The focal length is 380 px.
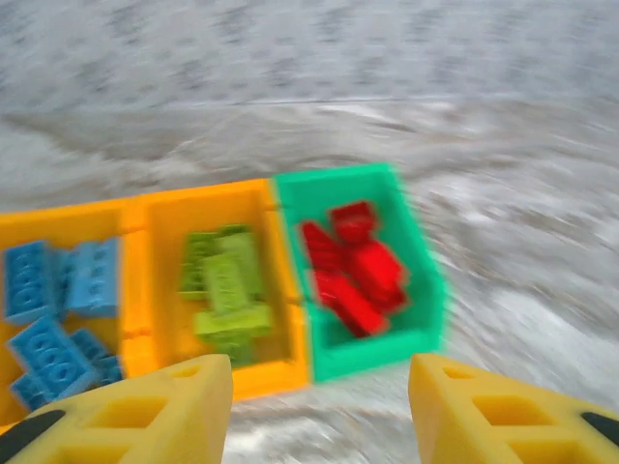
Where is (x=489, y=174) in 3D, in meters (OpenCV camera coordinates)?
(0.227, -0.075, 0.489)

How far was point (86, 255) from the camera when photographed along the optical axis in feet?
1.111

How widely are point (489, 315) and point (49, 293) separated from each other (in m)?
0.406

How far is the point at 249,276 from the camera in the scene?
0.346 m

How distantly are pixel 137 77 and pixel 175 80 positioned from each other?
45 mm

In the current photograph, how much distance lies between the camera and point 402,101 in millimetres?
543

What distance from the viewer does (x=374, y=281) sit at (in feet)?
1.103

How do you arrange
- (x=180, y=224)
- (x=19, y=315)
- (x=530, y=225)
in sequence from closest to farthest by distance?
(x=19, y=315)
(x=180, y=224)
(x=530, y=225)

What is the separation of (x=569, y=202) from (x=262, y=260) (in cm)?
39.5

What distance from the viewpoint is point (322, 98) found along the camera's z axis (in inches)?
20.95

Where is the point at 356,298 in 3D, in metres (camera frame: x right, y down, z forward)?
(0.039, 0.060, 0.348)

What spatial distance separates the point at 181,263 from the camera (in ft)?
1.234

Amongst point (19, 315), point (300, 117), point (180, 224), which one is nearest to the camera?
point (19, 315)

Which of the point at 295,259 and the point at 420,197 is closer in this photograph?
the point at 295,259

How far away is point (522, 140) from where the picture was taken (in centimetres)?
52.7

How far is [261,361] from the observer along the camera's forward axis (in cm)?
33.9

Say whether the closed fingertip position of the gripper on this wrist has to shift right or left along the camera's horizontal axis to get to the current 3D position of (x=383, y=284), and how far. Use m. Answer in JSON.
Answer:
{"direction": "right", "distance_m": 0.059}

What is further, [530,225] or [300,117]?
[300,117]

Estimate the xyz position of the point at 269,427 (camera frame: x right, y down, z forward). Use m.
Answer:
(-0.038, 0.165, 0.319)

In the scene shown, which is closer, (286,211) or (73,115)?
(286,211)

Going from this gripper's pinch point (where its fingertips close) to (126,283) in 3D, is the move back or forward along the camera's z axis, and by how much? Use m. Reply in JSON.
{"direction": "forward", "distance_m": 0.195}

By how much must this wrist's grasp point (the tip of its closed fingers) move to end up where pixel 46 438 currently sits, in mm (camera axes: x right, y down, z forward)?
(-41, -4, -37)

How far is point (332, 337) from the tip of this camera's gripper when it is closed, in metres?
0.274

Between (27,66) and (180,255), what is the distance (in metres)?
0.298

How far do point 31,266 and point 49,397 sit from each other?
0.107 meters

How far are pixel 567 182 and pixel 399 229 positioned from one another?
0.295 meters

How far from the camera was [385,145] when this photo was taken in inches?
19.52
